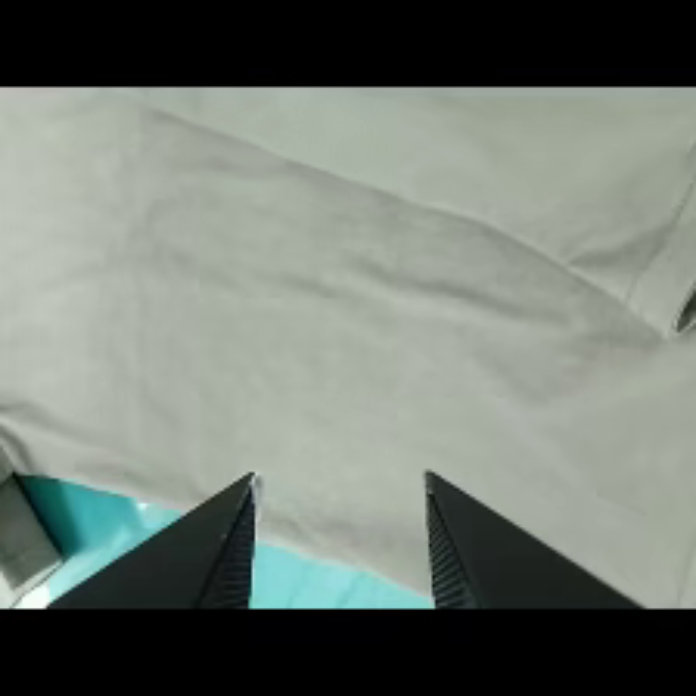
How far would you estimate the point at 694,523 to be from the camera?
0.32 m

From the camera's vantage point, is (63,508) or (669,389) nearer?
(669,389)

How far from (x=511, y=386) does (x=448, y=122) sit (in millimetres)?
126

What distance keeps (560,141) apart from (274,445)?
0.21m

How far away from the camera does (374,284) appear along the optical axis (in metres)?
0.36

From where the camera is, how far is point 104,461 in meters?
0.47

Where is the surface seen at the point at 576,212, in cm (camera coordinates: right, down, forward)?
(11.9, -7.6, 31.0)

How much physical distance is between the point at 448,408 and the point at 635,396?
0.278 ft

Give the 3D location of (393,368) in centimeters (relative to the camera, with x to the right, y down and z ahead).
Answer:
(4.7, -1.0, 36.6)

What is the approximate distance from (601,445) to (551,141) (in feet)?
0.45

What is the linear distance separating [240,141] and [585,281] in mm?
188

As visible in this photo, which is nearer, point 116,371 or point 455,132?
point 455,132

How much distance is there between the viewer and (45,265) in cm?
46.2

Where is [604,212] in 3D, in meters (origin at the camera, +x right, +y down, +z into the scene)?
(0.129, -0.074, 0.305)

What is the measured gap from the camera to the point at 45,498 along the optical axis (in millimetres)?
514

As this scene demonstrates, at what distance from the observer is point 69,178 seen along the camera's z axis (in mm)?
436

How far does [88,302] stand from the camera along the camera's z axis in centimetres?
45.1

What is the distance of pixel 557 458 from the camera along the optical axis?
0.34 meters

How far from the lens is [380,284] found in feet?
1.18

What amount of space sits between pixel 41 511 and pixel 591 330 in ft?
1.29
